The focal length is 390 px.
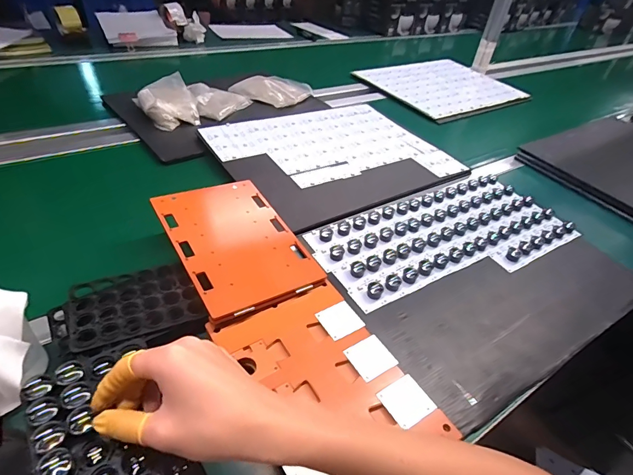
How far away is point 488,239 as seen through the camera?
25.92 inches

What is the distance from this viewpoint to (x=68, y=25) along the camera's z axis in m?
1.202

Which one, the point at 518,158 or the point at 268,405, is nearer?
the point at 268,405

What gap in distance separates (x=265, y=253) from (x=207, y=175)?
284 millimetres

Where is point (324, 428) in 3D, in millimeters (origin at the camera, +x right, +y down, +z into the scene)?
(6, 139, 284)

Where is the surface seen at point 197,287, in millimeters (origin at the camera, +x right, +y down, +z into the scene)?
(-140, 59, 463)

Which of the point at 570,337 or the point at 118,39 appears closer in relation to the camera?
the point at 570,337

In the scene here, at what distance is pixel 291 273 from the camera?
1.662 feet

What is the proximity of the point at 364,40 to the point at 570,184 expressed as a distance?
113.9 cm

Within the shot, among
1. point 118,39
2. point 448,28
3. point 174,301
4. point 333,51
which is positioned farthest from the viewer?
point 448,28

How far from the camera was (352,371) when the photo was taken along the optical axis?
17.00 inches

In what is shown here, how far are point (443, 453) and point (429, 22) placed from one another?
1891 mm

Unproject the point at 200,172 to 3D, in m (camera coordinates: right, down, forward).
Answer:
(-0.220, -0.123, 0.741)

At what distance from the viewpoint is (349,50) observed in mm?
1680

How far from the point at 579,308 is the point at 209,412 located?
22.82 inches

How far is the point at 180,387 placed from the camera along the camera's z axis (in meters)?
0.269

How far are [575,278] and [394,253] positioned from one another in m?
0.335

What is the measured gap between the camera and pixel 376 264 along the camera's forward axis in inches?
23.00

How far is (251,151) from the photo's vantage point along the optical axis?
2.590ft

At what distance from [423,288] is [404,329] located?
0.261ft

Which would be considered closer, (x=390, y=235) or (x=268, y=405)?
(x=268, y=405)

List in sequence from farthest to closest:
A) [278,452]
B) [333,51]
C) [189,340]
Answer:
[333,51], [189,340], [278,452]

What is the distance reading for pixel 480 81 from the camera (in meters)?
1.325
